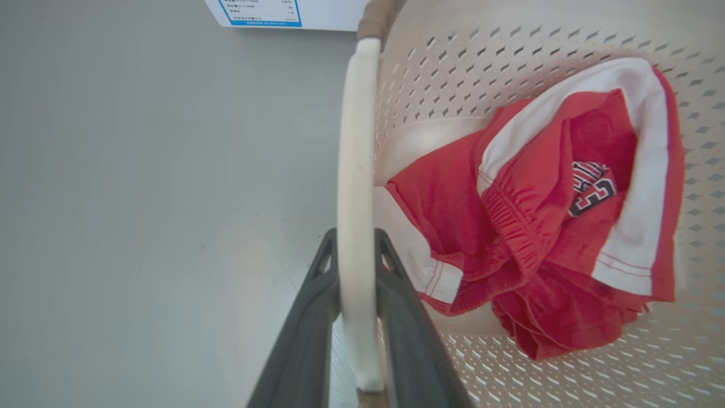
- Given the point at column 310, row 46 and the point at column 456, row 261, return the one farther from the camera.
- the point at column 310, row 46
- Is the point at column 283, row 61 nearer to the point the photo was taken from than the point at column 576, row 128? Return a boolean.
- false
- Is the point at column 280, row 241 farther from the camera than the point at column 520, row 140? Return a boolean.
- true
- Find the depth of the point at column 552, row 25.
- 14.7 cm
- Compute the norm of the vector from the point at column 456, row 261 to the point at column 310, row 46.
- 23.3 cm
